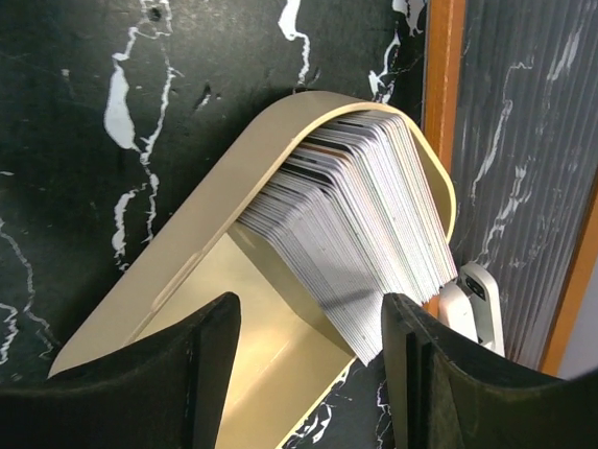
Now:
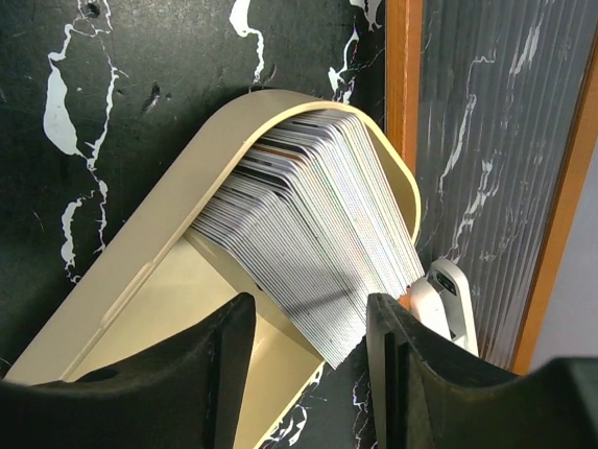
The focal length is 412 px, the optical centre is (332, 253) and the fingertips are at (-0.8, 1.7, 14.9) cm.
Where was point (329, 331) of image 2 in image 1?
[363, 327]
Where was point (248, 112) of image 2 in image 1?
[294, 112]
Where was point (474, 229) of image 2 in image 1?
[505, 235]
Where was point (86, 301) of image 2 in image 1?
[134, 288]
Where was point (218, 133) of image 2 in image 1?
[265, 131]
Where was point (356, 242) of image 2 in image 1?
[394, 241]
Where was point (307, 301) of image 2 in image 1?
[343, 296]
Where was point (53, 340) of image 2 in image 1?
[104, 323]
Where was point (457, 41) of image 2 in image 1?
[496, 47]
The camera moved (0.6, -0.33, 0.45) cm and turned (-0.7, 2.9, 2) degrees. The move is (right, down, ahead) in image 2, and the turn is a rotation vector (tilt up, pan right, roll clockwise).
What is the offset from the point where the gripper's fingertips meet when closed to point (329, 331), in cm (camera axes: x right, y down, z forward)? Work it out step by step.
Same point in image 1: (363, 327)
Lens distortion: small
With the camera's turn undone = (363, 327) rotated by (0.7, -2.9, -2) degrees = (345, 321)
Parallax in x = 345 - 329 = 16 px
Pixels from centre = 345 - 332 = 13 px
Depth = (focal length * move right - pixels from centre * move ahead) / parallax = (412 * 0.6 - 13 * 0.45) / 16 = (247.2 - 5.85) / 16 = 241.35 / 16 = 15.1 cm
Right of the camera = (x - centre x) * depth / focal length = (329 - 332) * 15.1 / 412 = -0.1 cm
Down from the camera = (y - centre y) * depth / focal length = (331 - 253) * 15.1 / 412 = 2.9 cm
From the fingertips = (right, down, depth) - fingertips = (-0.1, 2.9, 15.1) - (-0.8, 1.7, 14.9) = (0.7, 1.2, 0.2) cm
Would the fingertips close on that exact spot? yes
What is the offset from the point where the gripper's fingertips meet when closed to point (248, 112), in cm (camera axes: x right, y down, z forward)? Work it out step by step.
Same point in image 1: (294, 112)
Lens distortion: small
With the camera's turn undone = (294, 112) rotated by (0.7, -2.9, -2) degrees = (268, 107)
Parallax in x = 268 - 248 = 20 px
Pixels from centre = 268 - 332 = -64 px
Depth = (focal length * move right - pixels from centre * move ahead) / parallax = (412 * 0.6 - (-64) * 0.45) / 20 = (247.2 - (-28.8)) / 20 = 276 / 20 = 13.8 cm
Right of the camera = (x - centre x) * depth / focal length = (248 - 332) * 13.8 / 412 = -2.8 cm
Down from the camera = (y - centre y) * depth / focal length = (112 - 253) * 13.8 / 412 = -4.7 cm
From the fingertips = (right, down, depth) - fingertips = (-2.8, -4.7, 13.8) - (-0.8, 1.7, 14.9) = (-2.0, -6.4, -1.1) cm
Would the fingertips close on that exact spot? no
